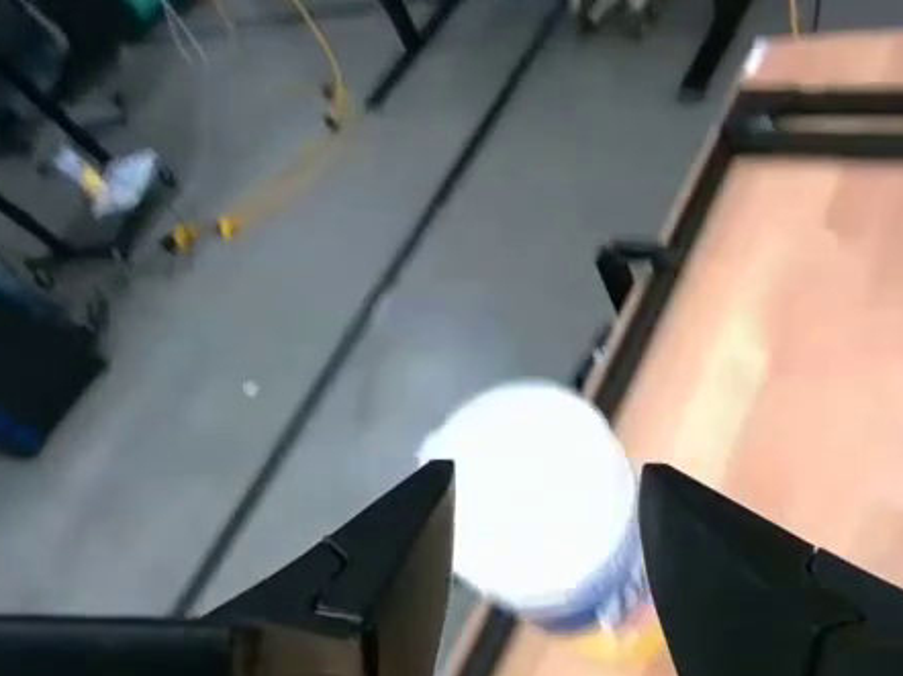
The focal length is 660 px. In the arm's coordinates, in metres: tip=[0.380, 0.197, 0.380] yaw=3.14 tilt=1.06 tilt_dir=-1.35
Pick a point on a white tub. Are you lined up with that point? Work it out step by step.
White tub: pixel (528, 501)
Spot straight below the gripper: below the image
Offset right in the image ≈ -0.058 m
Offset up in the image ≈ 0.093 m
Image right, in the arm's axes = (cos(yaw), sin(yaw)) = (cos(3.14), sin(3.14)) = (-1.000, 0.002)
Image up, in the arm's axes = (-sin(yaw), cos(yaw)) = (-0.002, -1.000)
Move = offset right × image right + offset up × image up = -0.058 × (-1.000, 0.002) + 0.093 × (-0.002, -1.000) = (0.058, -0.093) m
Target = tip + move = (0.380, 0.197) + (0.058, -0.093) = (0.438, 0.104) m
Distance to move = √(0.058² + (-0.093)²) = 0.110 m
Lined up (within 0.02 m)? 0.110 ≥ 0.02, so no
